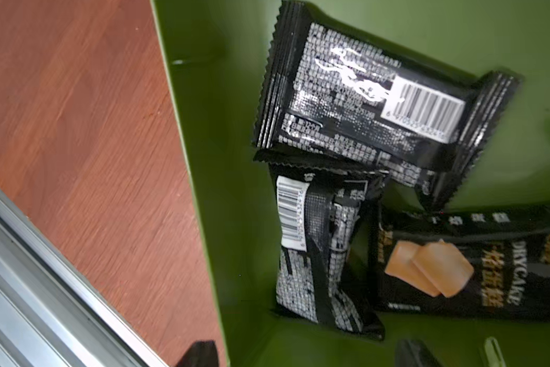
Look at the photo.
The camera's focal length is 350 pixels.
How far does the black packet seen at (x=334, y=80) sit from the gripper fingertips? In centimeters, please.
Roughly 8.7 cm.

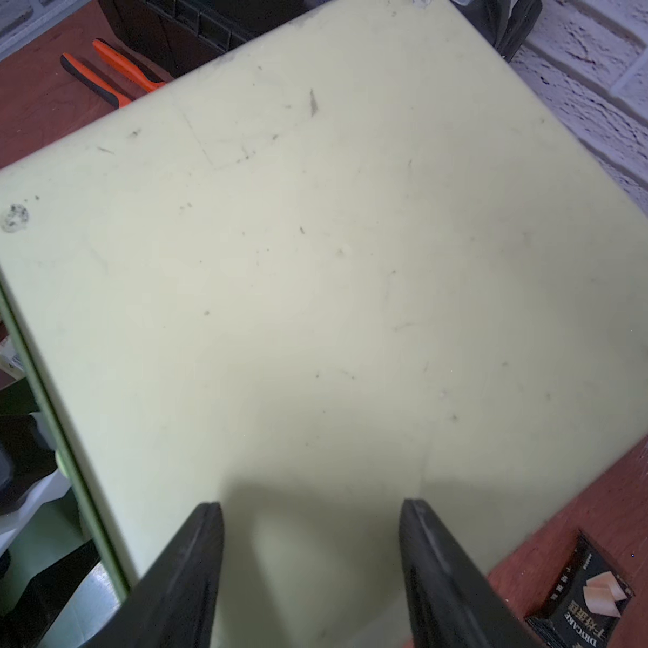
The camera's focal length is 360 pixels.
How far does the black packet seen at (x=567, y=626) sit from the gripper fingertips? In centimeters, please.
Roughly 31.6 cm.

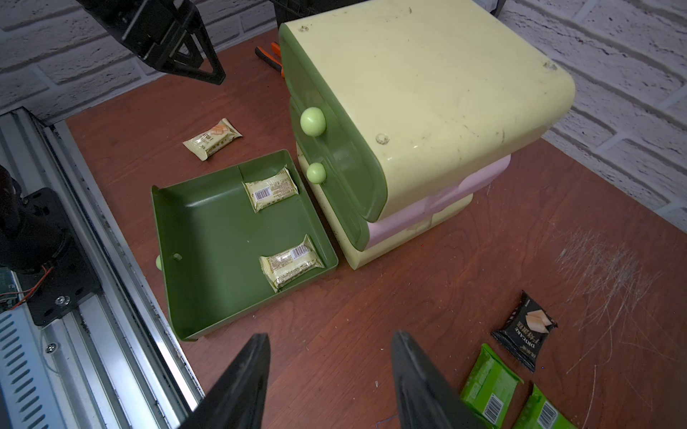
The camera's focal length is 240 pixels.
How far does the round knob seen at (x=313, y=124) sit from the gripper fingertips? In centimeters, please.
Roughly 16.9 cm.

